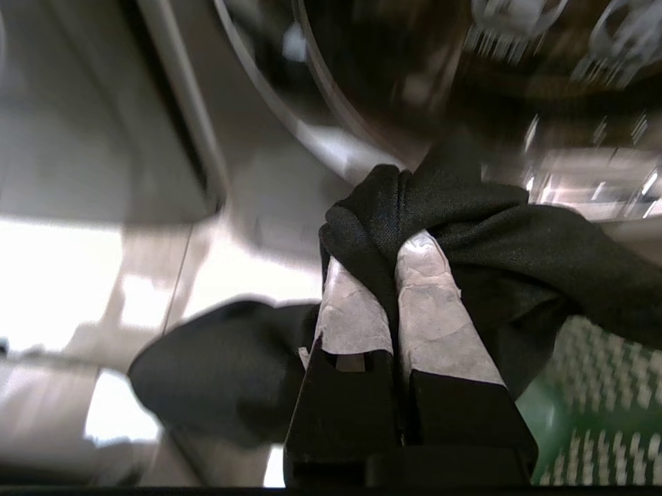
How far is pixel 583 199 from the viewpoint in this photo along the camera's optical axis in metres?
0.400

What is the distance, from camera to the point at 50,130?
0.504 metres

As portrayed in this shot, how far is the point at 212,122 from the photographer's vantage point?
1.424 ft

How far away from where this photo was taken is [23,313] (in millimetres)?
732

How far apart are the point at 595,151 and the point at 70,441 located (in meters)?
0.579

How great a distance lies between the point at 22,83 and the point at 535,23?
0.446 metres

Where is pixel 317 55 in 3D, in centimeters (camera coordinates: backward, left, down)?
(-30.7, 0.9, -13.2)

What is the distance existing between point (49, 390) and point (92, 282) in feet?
0.937

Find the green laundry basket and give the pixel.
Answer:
(646, 414)

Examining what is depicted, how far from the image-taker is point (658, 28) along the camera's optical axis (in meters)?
0.252

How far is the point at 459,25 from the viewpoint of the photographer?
27.6 cm

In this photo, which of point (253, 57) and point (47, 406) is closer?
point (253, 57)

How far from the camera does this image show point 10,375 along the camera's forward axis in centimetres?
50.3

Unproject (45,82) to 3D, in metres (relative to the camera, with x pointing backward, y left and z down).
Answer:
(-0.430, 0.269, -0.157)

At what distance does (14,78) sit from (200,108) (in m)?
0.174

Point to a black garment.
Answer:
[509,255]

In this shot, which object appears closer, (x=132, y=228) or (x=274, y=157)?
(x=274, y=157)

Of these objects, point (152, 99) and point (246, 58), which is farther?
point (152, 99)

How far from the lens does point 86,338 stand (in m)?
0.722
